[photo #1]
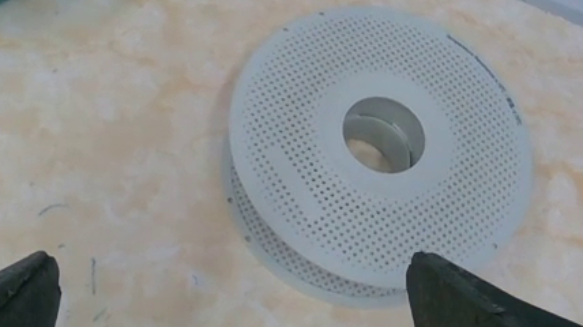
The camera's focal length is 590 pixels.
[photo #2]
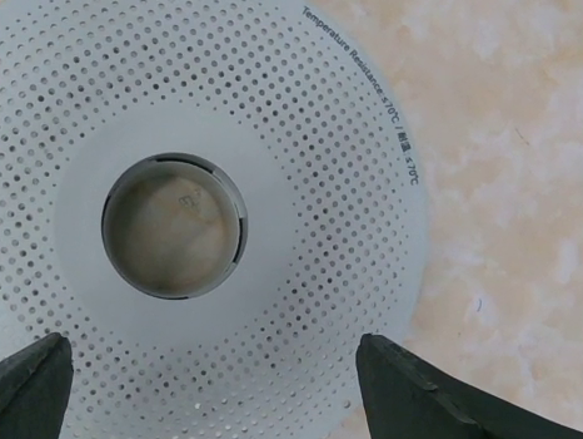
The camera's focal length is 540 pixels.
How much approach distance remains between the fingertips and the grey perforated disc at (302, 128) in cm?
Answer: It's 9 centimetres.
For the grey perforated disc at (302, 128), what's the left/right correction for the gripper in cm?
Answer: About 3 centimetres right.
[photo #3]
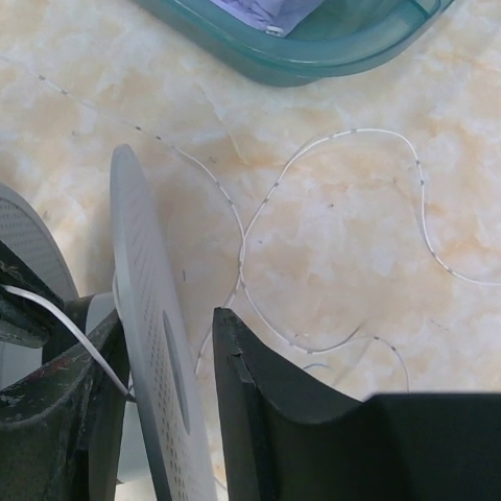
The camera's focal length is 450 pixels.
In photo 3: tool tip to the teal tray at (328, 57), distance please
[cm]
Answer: Close to 17 centimetres.
